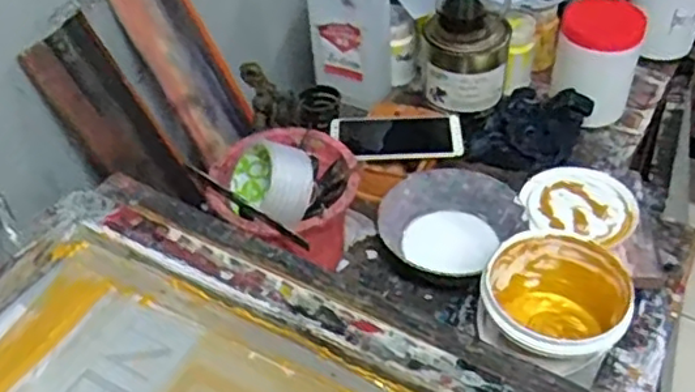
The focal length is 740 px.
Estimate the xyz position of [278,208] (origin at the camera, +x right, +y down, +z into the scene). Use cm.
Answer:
(-6.9, 1.2, 73.9)

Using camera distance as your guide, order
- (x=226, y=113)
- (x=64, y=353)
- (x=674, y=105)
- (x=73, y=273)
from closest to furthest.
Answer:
(x=64, y=353), (x=73, y=273), (x=226, y=113), (x=674, y=105)

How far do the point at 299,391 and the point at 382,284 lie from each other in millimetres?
289

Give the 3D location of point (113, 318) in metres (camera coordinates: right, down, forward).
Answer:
(-0.190, 0.099, 0.599)

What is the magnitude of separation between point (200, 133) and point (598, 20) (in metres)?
0.51

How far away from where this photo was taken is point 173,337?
58.6 centimetres

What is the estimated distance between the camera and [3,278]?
1.951 ft

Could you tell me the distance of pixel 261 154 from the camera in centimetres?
78.5

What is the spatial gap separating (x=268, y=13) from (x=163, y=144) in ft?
1.06

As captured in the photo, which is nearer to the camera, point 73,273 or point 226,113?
point 73,273

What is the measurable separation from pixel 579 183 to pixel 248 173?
0.39m

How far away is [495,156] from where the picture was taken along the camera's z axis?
0.92 metres

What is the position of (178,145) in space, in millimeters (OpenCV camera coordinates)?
(-199, -59, 868)

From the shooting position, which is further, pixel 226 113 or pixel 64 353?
pixel 226 113

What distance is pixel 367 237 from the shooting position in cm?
86.5

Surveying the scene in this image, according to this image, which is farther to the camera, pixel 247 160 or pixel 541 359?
pixel 247 160

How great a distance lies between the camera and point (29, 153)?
0.78 meters

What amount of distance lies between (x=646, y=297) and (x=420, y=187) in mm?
267

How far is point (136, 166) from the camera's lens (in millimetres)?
787

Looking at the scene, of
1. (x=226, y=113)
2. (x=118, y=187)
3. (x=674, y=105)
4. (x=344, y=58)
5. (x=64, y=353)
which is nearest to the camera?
(x=64, y=353)

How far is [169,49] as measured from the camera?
2.731ft

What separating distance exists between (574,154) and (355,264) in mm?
319

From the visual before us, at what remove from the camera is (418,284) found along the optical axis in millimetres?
808
